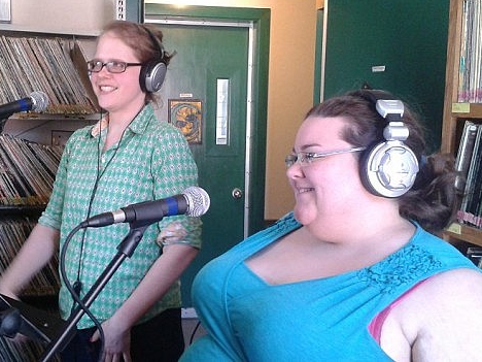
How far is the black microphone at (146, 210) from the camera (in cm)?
97.7
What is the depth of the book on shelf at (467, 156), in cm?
155.5
